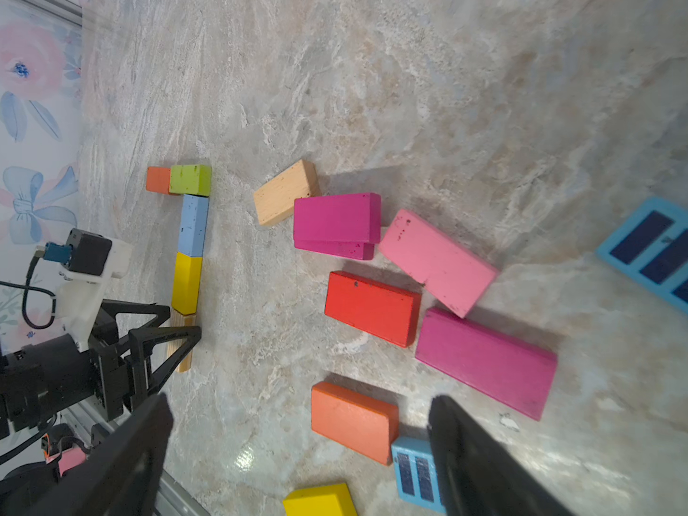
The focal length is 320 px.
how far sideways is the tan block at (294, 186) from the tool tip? Left: 1.0 cm
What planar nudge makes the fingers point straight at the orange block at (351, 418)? Right: 3.0 cm; down: 10.9 cm
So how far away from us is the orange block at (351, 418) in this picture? 21.1 cm
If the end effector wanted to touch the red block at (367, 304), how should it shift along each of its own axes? Right: 3.9 cm; down: 4.3 cm; forward: 10.3 cm
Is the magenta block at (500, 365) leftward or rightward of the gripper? Right
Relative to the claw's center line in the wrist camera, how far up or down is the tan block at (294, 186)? Up: 0.7 cm
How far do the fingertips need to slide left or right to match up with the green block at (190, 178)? Left: 12.6 cm
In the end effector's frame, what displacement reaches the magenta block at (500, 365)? Right: 9.7 cm; down: 3.9 cm; forward: 5.3 cm
